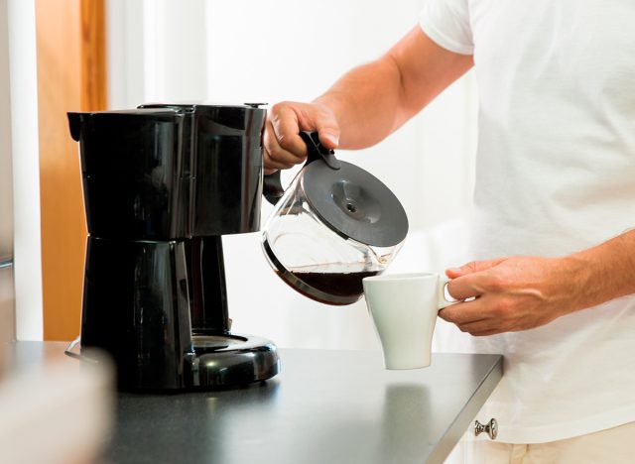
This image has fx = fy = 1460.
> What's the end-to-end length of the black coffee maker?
1.0 feet
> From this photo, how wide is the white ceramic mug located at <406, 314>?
0.3 feet
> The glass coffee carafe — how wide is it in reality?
0.5 feet
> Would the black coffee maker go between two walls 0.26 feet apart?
no
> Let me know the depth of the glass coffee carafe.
5.1 feet
